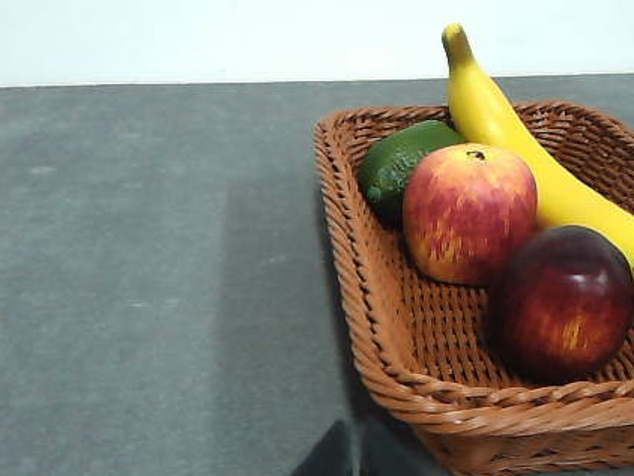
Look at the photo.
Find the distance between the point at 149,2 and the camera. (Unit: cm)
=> The camera is 68.5 cm from the point at 149,2.
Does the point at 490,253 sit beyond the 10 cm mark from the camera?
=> yes
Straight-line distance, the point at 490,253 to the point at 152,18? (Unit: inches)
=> Best guess: 19.1 in.
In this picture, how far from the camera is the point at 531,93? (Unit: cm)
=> 69.5 cm, roughly.
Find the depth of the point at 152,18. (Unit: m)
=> Around 0.692 m.
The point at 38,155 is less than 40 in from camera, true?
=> yes
